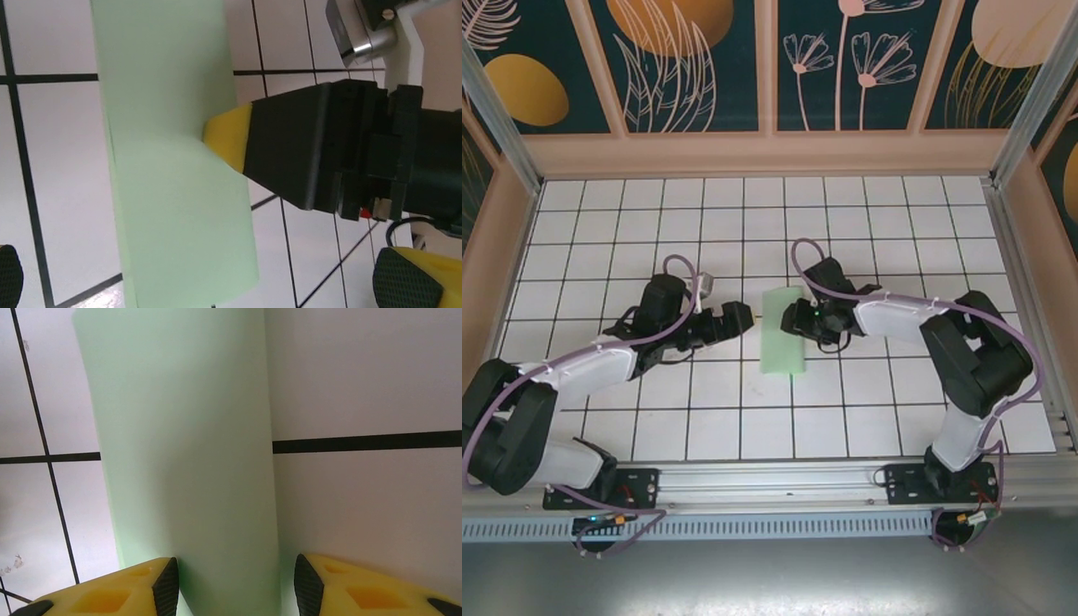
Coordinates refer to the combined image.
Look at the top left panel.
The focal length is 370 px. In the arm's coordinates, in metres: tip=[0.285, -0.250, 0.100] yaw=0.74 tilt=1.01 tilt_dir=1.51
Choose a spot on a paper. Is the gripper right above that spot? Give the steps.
Paper: at (166, 136)
Where the gripper would land: (34, 235)
Error right in the image ~ 0.074 m
Error up in the image ~ 0.049 m
Image right, in the arm's axes = (cos(yaw), sin(yaw)) = (cos(0.74), sin(0.74)) = (0.738, 0.674)
Image up, in the arm's axes = (-sin(yaw), cos(yaw)) = (-0.674, 0.738)
Move = error right * image right + error up * image up = 0.074 * (0.738, 0.674) + 0.049 * (-0.674, 0.738) = (0.022, 0.086) m
Goal = tip + move = (0.285, -0.250) + (0.022, 0.086) = (0.307, -0.164) m
Distance to move = sqrt(0.022**2 + 0.086**2) = 0.089 m
Lined up (within 0.02 m)? 0.089 >= 0.02, so no
